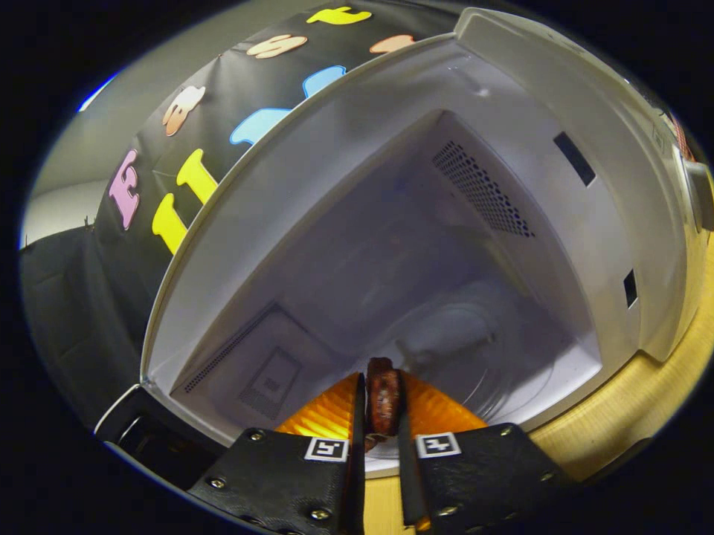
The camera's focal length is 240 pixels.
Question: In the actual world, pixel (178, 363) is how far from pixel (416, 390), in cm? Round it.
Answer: That's roughly 14 cm.

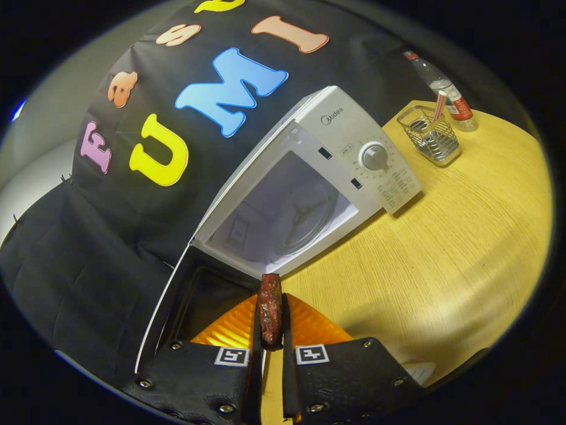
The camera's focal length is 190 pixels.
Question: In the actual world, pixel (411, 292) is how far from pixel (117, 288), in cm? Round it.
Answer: That's roughly 110 cm.

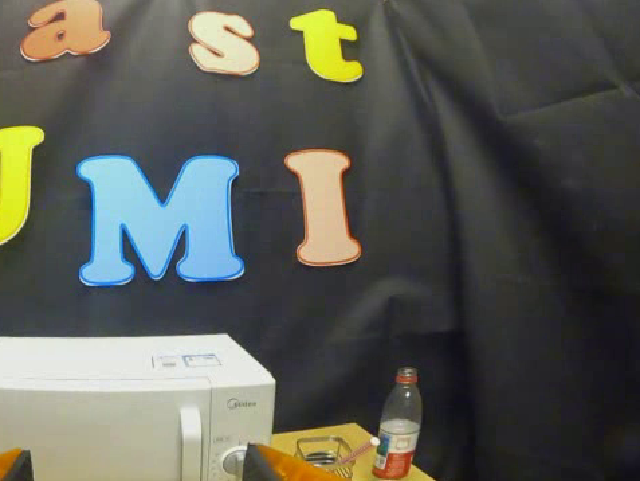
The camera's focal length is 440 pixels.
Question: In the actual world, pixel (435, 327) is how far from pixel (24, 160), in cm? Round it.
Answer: That's roughly 99 cm.

